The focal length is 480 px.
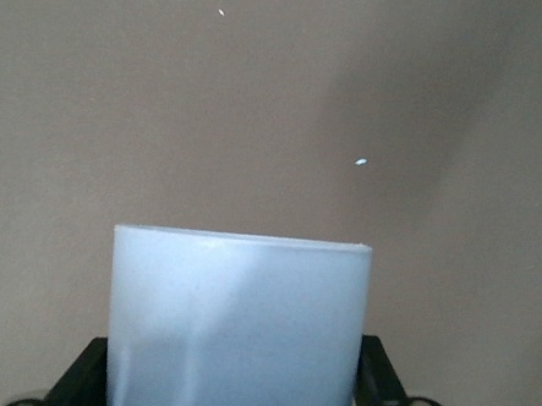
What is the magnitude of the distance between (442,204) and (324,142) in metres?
0.106

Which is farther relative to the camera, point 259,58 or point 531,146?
point 531,146

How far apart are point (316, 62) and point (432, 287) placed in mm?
202

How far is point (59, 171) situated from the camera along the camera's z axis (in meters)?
0.353

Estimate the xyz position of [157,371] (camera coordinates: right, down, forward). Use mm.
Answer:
(-29, 43, 121)

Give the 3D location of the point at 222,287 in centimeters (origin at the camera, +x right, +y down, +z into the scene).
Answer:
(-1.2, 2.1, 11.7)

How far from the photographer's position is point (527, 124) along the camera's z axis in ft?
1.191

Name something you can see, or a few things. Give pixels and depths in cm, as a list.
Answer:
- cup [236, 357]: 11.9 cm

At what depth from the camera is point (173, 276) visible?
11.8cm

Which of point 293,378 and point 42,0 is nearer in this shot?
point 293,378

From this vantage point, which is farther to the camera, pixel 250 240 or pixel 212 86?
pixel 212 86

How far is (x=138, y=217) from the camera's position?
364mm

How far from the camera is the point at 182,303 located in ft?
0.387

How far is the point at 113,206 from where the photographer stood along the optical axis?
36.1cm

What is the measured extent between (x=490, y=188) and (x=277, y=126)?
174 millimetres

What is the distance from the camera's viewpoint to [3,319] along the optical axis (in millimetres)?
376

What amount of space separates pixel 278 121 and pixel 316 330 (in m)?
0.248

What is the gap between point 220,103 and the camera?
0.349m
